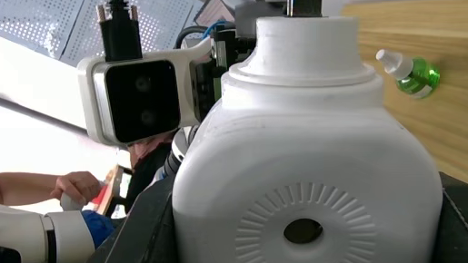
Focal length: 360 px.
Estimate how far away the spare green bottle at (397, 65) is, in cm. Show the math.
Real size ≈ 7.9 cm
Endpoints: (377, 53), (435, 88)
Size in pixels = √((435 - 377)² + (88 - 53)²) = 68 px
Depth = focal length × real size / size in pixels = 360 × 7.9 / 68 = 41.8 cm
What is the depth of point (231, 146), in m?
0.068
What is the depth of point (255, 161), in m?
0.068
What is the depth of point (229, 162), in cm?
6.8
